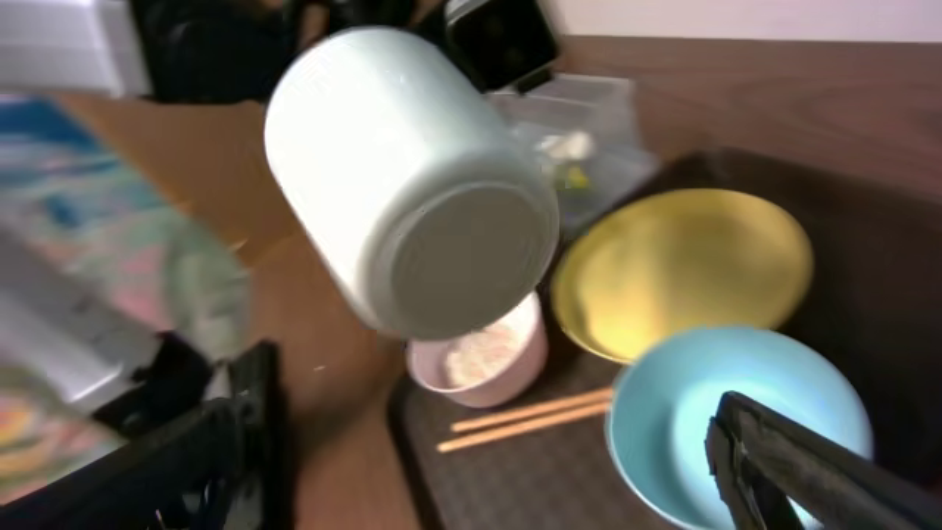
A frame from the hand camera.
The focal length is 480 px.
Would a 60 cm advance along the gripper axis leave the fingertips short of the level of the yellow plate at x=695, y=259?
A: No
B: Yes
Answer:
A: No
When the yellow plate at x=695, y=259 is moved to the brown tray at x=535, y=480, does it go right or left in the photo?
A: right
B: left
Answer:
B: left
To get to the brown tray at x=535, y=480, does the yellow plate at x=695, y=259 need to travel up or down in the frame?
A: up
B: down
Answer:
B: down
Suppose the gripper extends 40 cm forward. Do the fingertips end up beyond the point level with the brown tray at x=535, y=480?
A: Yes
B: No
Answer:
A: Yes
